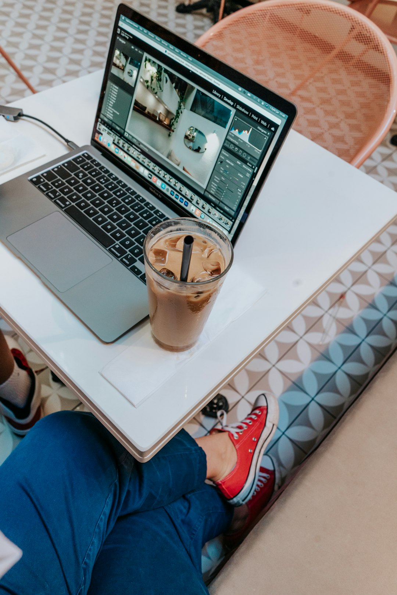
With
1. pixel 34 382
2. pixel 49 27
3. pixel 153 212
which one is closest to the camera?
pixel 153 212

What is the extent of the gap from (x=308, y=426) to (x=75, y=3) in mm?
2990

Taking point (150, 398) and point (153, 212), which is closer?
point (150, 398)

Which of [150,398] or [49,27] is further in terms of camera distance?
[49,27]

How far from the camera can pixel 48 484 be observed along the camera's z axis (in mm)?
628

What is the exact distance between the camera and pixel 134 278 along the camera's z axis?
653 millimetres

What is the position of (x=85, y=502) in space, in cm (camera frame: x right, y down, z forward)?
(-18, 32, 64)

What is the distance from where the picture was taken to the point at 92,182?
76 cm

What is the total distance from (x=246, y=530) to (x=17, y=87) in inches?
86.7

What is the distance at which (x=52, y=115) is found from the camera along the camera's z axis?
0.88 meters

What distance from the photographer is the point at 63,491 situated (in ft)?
2.06

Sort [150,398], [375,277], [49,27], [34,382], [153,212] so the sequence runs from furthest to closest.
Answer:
1. [49,27]
2. [375,277]
3. [34,382]
4. [153,212]
5. [150,398]

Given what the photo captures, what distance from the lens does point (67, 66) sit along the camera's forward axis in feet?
7.30

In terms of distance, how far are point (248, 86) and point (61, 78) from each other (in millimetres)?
1956

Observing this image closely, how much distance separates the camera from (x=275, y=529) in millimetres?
748

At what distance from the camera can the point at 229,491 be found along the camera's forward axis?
37.9 inches

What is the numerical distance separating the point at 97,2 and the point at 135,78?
2637 mm

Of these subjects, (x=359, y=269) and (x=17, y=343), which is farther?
(x=359, y=269)

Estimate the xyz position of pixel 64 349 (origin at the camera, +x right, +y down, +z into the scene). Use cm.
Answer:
(-19, 8, 58)

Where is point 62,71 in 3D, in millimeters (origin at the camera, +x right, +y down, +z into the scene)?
(-738, -1232, 2189)

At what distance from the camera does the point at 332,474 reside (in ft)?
2.66

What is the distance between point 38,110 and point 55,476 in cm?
75

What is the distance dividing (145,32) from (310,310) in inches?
43.3
